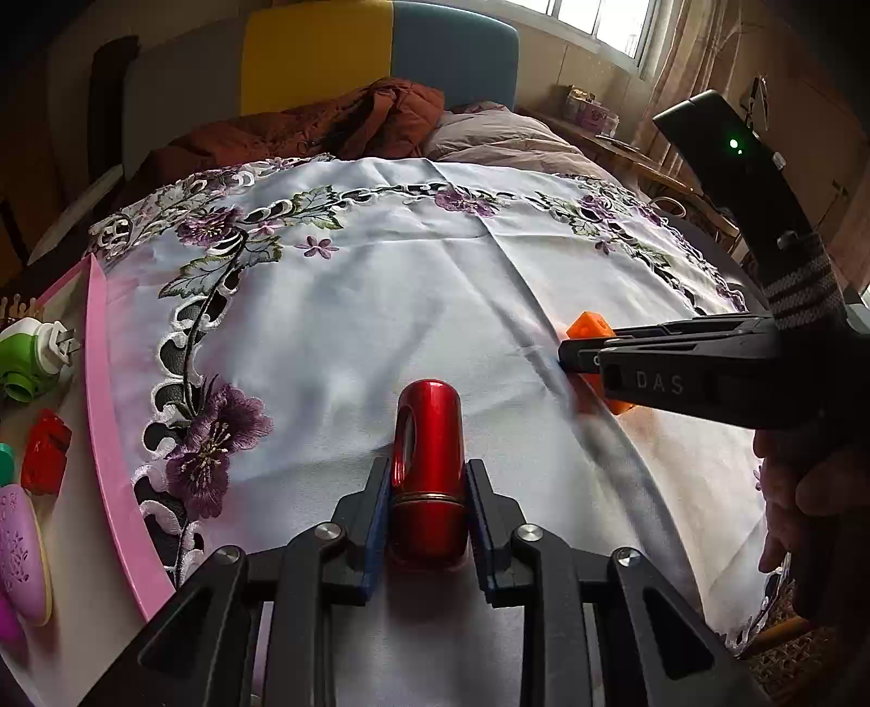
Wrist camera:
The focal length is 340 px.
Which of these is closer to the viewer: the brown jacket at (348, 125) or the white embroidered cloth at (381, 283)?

white embroidered cloth

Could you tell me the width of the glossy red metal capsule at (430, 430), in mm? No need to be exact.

24

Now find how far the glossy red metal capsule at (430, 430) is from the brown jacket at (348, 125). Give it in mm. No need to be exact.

620

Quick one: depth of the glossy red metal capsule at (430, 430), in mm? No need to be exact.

115

